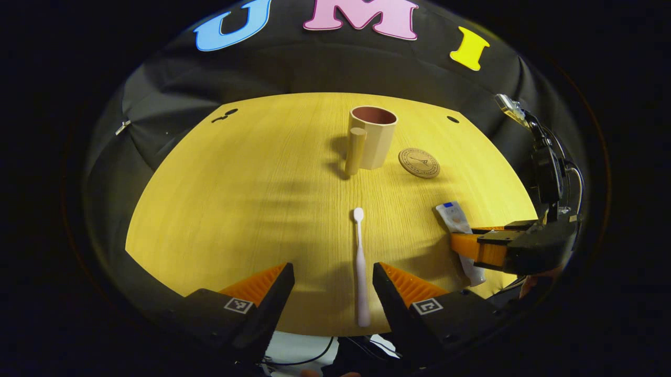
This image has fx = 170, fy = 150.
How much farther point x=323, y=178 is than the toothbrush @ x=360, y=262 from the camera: 82mm.
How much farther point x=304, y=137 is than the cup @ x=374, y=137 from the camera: 104mm.
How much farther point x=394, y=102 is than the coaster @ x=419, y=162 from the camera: 173mm.
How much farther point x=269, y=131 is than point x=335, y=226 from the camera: 130mm.
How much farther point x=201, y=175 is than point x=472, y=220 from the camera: 50mm.
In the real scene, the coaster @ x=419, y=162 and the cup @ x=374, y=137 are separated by 130mm, point to point.
